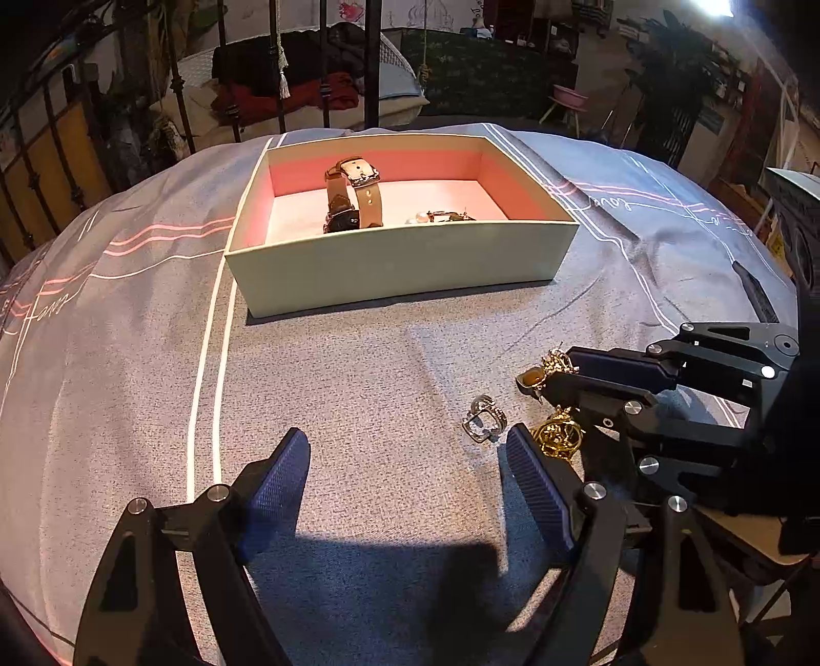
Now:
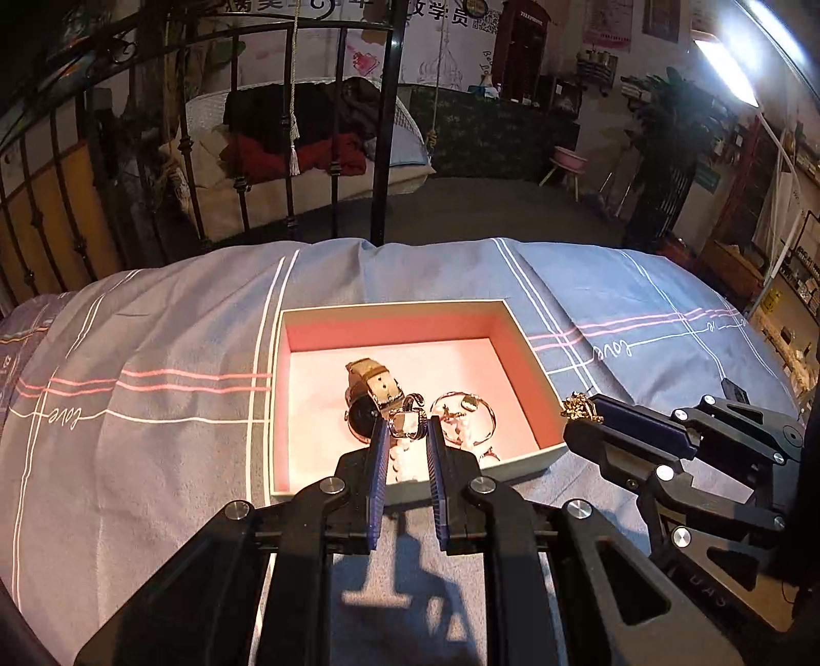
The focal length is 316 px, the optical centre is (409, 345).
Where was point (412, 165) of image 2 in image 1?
[404, 96]
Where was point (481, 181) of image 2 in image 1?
[479, 118]
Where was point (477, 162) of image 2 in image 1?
[474, 100]
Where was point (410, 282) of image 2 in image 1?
hidden
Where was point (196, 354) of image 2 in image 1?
[182, 211]
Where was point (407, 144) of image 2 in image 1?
[398, 78]
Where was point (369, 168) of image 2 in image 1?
[361, 102]
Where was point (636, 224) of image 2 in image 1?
hidden
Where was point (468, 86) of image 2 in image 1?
[460, 28]
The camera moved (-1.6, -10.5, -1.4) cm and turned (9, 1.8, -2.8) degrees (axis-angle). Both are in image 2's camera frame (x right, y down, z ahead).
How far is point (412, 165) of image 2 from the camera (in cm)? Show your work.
Same point in image 1: (404, 96)
Lens distortion: too large to triangulate
Depth by eye ≈ 118.3 cm
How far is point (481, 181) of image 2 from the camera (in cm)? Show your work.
Same point in image 1: (479, 118)
Lens distortion: too large to triangulate
Depth by eye ≈ 227.8 cm
